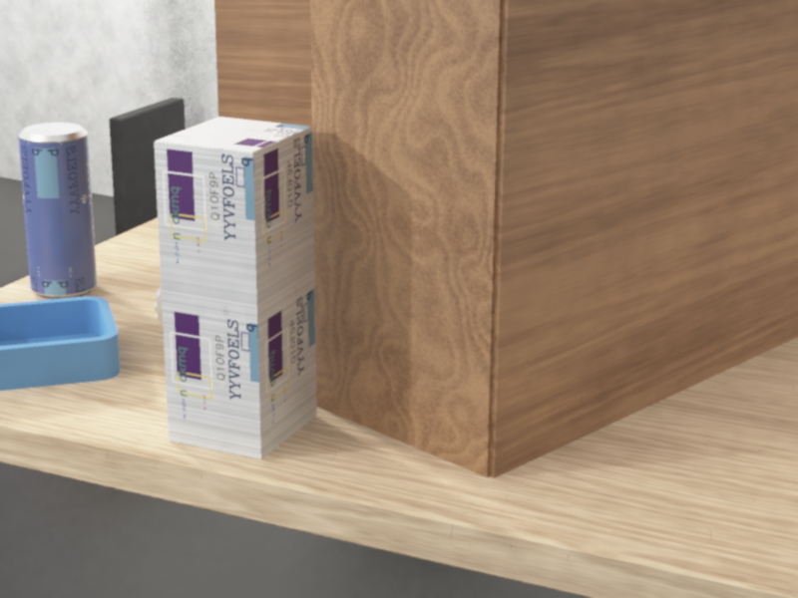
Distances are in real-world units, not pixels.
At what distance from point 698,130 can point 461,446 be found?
0.848 feet

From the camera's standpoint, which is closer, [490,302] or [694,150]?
[490,302]

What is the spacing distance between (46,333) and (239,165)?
317 mm

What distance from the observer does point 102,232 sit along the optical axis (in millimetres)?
4266

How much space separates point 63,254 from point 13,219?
3307mm

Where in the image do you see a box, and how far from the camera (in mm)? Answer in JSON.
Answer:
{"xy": [237, 283], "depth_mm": 897}

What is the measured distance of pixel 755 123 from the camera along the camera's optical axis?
1.02 m

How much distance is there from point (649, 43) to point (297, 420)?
0.32m

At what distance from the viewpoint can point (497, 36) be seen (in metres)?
0.82

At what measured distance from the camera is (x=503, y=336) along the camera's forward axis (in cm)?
88.2

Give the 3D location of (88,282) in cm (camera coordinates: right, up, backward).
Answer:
(-24.9, 1.3, -121.6)

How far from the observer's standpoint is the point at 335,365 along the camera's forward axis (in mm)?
986

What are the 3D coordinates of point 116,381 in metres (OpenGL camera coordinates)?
(-0.196, -0.057, -1.050)

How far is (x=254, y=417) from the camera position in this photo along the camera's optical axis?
0.92 meters

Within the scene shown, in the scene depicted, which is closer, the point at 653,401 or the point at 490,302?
the point at 490,302

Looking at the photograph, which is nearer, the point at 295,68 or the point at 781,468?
the point at 781,468

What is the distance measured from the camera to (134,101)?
4.48 meters

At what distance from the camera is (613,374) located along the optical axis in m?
0.97
